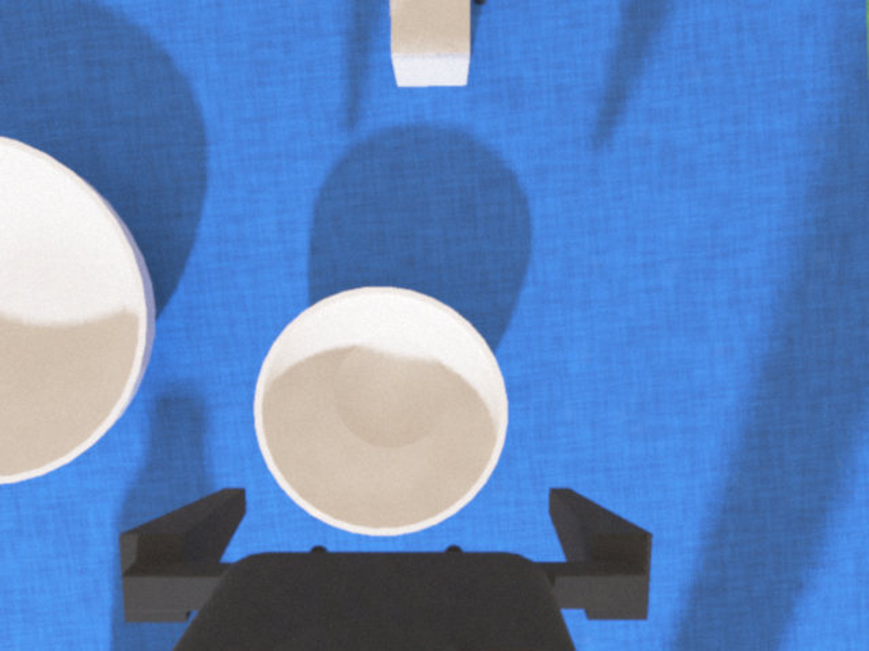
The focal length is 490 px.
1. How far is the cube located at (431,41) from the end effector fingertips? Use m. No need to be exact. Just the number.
0.19
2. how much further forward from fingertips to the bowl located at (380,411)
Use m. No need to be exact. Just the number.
0.08
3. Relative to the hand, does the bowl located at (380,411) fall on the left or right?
left
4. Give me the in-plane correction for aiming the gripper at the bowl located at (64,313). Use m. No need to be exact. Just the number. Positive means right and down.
[-0.18, -0.06]
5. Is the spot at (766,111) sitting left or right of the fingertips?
right
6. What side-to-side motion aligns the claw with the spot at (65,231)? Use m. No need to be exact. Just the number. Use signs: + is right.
-0.17
